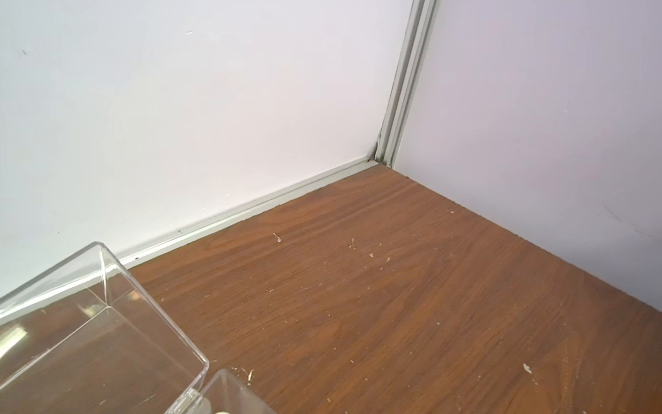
Measure the surface at [504, 29] to the surface at [464, 181], straight line.
Answer: 20.0 cm
Where along the depth axis is the surface at [372, 98], counting from the camera?
Answer: 60.7 cm
Let me know the depth of the surface at [509, 99].
Answer: 54.8 cm
Which object has the greater depth, the surface at [489, 267] or the surface at [464, 181]?
Answer: the surface at [464, 181]
camera to the surface at [504, 29] distance pls
Answer: 53.5 cm
Determine the distance from the surface at [507, 240] to the surface at [509, 99].
Answer: 18.8 cm
i need the depth for the surface at [507, 240]
Answer: 53.1 cm
what is distance of the surface at [552, 47] to the camera
Answer: 50.3 cm
